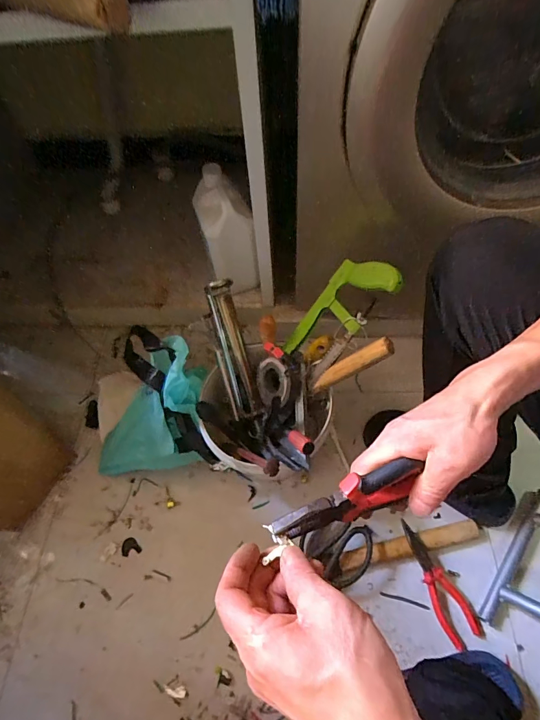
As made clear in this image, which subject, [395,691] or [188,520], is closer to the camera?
[395,691]

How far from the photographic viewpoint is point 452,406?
12.10 inches

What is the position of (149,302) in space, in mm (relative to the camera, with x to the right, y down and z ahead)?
(-277, -132, 859)

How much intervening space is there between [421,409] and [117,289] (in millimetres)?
760

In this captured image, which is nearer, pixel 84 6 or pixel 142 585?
pixel 84 6

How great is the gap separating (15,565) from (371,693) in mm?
707

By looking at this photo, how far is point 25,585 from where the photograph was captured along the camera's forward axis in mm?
638

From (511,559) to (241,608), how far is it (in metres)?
0.62

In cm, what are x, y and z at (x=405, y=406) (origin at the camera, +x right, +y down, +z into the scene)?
(28.9, 9.9, 80.0)

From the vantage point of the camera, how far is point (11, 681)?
22.79 inches

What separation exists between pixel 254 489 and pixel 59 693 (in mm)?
419

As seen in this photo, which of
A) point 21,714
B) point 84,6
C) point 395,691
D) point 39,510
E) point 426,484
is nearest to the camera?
point 395,691

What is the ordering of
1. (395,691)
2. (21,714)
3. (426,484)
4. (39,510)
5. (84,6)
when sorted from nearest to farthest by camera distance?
(395,691), (426,484), (84,6), (21,714), (39,510)

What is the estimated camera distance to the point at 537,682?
56.7cm

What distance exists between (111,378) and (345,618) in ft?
2.45

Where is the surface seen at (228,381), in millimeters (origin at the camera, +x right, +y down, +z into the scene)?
(-73, 38, 663)

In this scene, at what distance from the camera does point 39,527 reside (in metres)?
0.69

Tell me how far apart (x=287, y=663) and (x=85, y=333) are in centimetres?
81.6

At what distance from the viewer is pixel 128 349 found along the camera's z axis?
0.66 meters

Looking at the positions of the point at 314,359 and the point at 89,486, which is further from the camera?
the point at 89,486

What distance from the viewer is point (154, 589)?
629mm

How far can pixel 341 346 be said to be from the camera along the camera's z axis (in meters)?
0.60

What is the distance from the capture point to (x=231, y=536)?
0.68m
